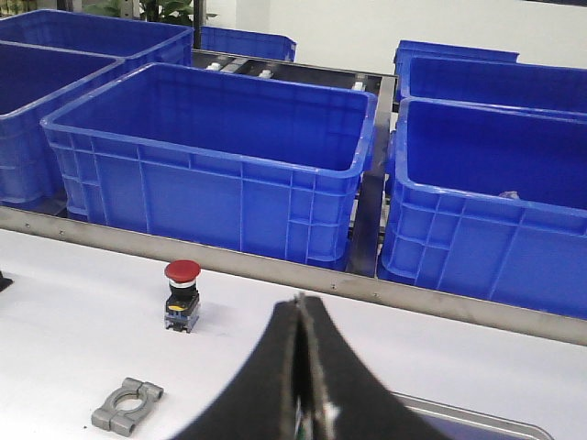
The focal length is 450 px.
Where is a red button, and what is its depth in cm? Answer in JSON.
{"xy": [182, 270], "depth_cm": 49.6}
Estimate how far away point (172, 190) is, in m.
0.600
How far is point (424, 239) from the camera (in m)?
0.551
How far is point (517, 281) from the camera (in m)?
0.553
